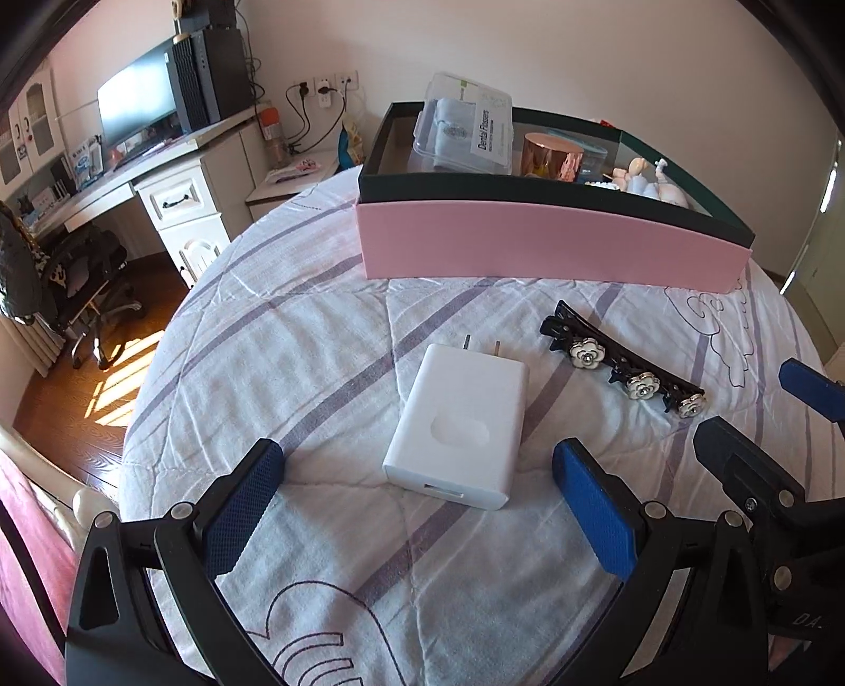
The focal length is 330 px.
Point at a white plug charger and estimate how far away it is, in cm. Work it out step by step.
Position in the image: (457, 424)
Edge pixels: (405, 402), (521, 440)
Size in pixels = sqrt((521 - 405)^2 + (440 - 402)^2) = 122 px
Actual size ≈ 3.8 cm
Distance = focal length * actual size / size in pixels = 330 * 3.8 / 122 = 10.3 cm
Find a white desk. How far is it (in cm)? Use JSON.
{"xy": [174, 173], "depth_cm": 64.0}
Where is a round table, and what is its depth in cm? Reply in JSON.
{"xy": [317, 339], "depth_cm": 14.2}
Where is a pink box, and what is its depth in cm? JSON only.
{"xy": [550, 248], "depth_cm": 15.5}
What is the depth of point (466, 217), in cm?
14.3
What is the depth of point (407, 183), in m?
0.133
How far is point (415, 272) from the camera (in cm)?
16.9
